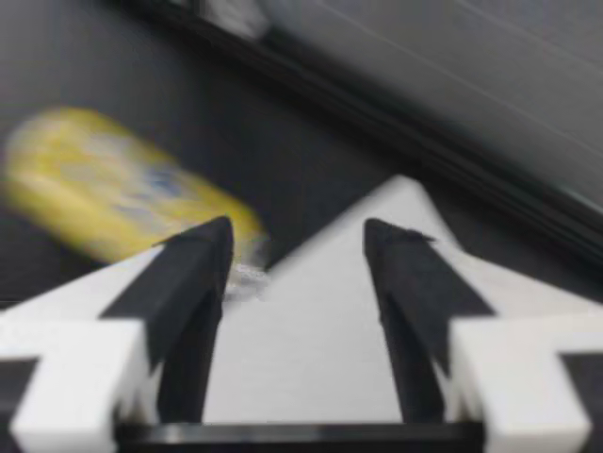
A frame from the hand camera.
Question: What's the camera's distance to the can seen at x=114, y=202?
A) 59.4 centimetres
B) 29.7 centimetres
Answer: B

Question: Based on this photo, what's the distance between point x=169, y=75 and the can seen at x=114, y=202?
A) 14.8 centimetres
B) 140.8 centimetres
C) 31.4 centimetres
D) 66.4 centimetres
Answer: A

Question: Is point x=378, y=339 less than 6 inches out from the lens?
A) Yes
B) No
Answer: B

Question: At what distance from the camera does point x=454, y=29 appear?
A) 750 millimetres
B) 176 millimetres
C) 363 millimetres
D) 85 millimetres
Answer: C

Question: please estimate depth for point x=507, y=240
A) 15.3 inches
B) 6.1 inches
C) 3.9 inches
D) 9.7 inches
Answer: A

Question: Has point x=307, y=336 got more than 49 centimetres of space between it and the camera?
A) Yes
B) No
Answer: B

